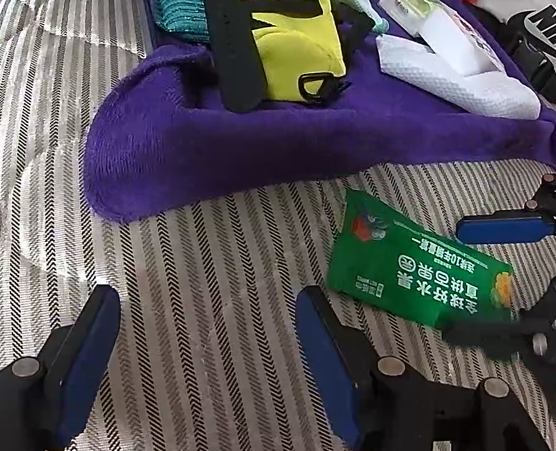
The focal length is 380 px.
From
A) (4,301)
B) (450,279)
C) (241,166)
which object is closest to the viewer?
(4,301)

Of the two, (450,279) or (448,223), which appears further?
(448,223)

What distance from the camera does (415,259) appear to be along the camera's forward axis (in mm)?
181

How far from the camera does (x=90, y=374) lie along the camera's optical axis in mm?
79

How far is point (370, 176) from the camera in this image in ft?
0.660

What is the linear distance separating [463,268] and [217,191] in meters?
0.138

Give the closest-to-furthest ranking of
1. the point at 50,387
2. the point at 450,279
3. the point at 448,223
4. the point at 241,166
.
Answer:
1. the point at 50,387
2. the point at 241,166
3. the point at 450,279
4. the point at 448,223

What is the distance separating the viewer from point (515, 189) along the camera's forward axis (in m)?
0.252

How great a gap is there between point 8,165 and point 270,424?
0.159m

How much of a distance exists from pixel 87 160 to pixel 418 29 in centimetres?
27.9

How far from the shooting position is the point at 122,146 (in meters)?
0.130

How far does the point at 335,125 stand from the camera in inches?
6.45

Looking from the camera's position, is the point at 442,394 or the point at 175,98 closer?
the point at 442,394

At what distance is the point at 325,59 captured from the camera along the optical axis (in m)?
0.174

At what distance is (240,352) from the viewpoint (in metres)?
0.141

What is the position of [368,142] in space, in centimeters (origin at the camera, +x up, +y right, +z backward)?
(4.0, 4.6, -18.1)

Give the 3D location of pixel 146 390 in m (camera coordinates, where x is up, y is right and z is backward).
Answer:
(-0.061, -0.045, -0.122)

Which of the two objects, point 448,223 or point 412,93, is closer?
point 448,223

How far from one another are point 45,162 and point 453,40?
28.9cm

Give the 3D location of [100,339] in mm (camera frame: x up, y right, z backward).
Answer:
(-31, -46, -89)

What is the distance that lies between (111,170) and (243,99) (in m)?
0.058

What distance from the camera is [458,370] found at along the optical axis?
168mm

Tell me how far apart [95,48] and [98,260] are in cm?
13.3
